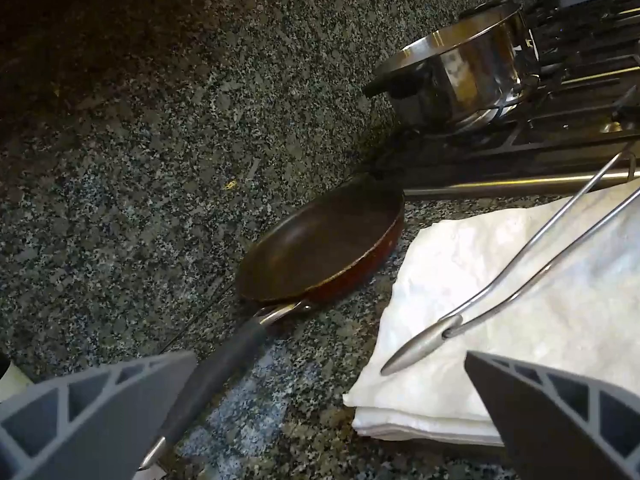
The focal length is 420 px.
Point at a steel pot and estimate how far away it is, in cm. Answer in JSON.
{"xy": [471, 67], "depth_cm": 44.6}
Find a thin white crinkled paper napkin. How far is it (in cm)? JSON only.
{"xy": [612, 315], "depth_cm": 18.5}
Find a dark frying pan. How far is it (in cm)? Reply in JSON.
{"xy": [338, 238], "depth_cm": 48.7}
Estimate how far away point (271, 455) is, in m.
0.288
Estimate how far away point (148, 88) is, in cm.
47.9
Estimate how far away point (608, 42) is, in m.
0.538
